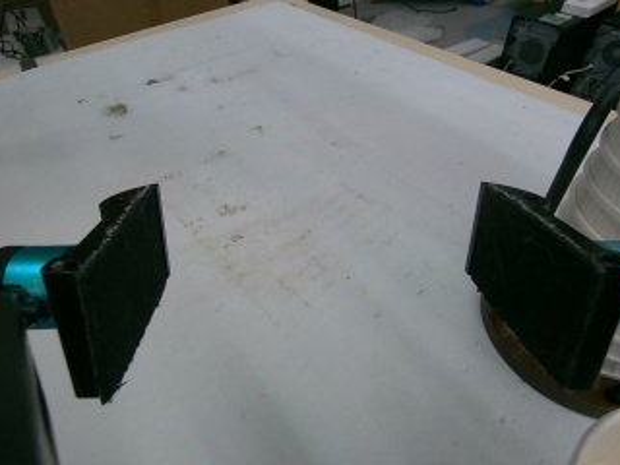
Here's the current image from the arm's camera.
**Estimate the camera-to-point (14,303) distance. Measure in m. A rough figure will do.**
Somewhere near 0.06 m.

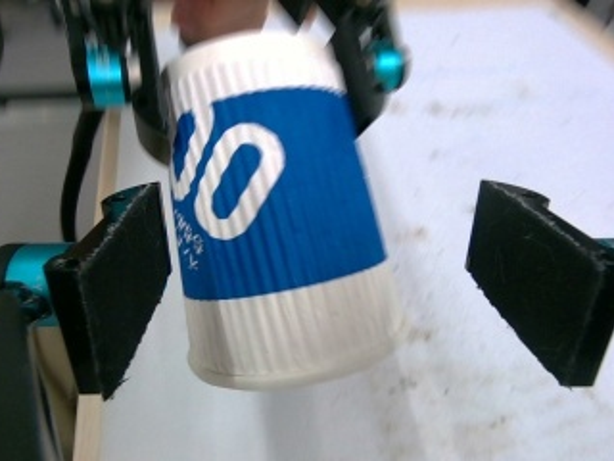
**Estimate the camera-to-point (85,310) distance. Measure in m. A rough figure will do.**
Somewhere near 0.07 m.

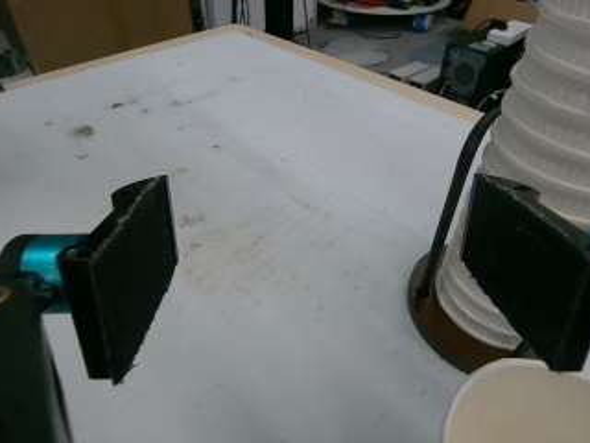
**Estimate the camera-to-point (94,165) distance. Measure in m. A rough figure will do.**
Somewhere near 0.40 m.

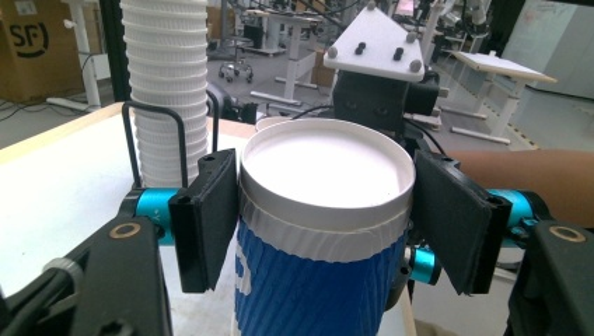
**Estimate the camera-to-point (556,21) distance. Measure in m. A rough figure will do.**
Somewhere near 3.62 m.

